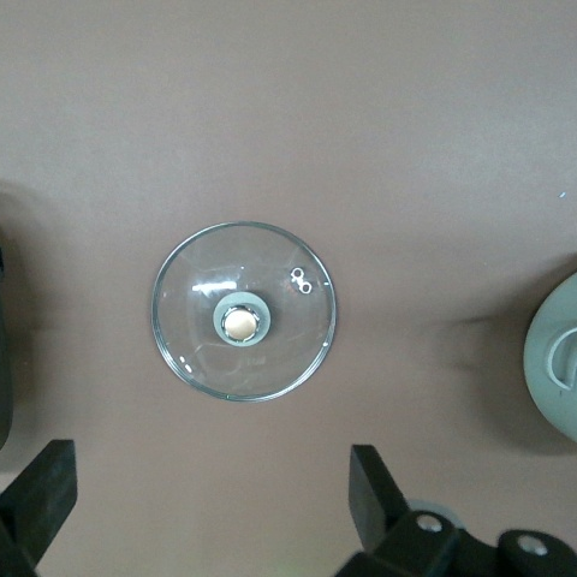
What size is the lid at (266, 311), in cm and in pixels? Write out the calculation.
True size ≈ 24.0 cm
Edges: (153, 311), (335, 311)
Size in pixels = 335 − 153 = 182 px
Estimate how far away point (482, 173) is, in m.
0.567
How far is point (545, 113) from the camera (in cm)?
55.1
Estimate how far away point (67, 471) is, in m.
0.145
